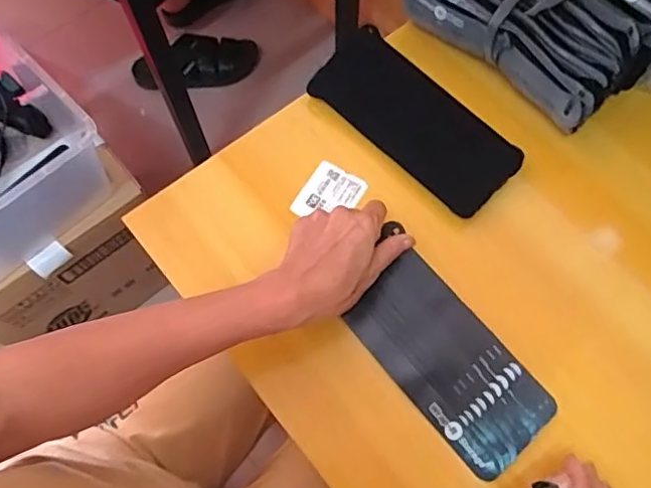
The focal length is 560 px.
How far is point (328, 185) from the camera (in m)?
0.502
